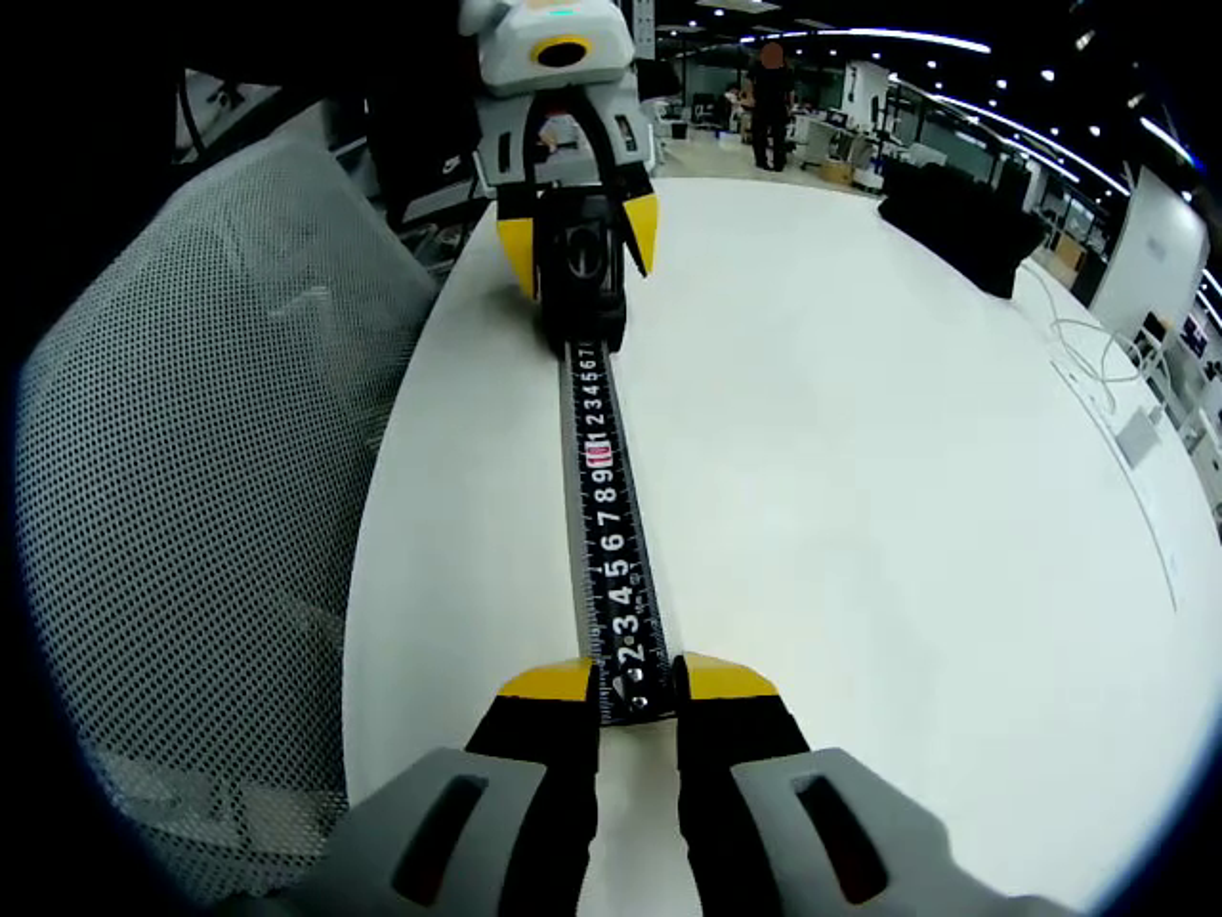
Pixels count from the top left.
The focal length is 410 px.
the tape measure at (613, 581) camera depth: 0.131 metres
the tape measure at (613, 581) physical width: 0.026 metres
